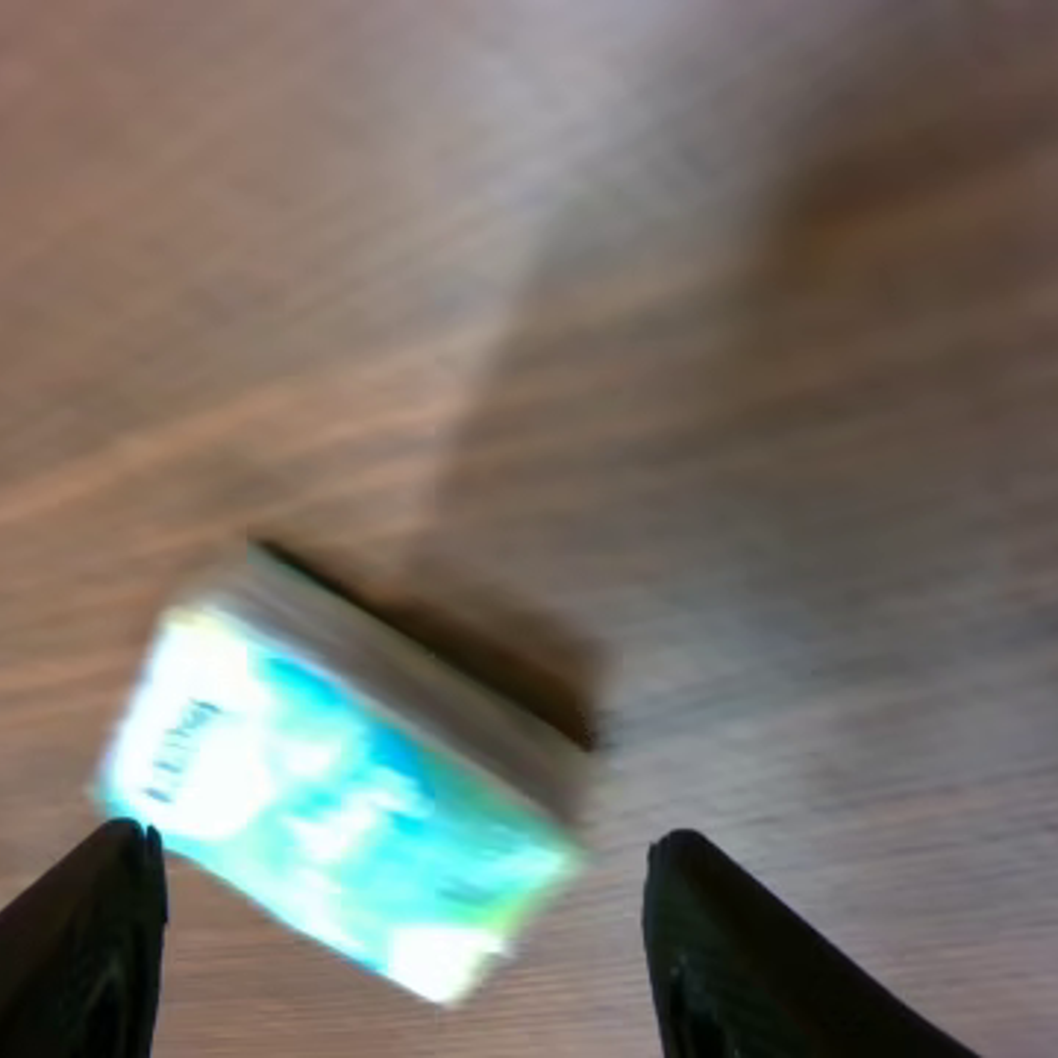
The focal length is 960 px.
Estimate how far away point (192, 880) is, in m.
0.214
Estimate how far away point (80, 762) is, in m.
0.209
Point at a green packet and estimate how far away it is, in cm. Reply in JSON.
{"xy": [327, 765], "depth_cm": 14.9}
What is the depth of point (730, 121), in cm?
12.3
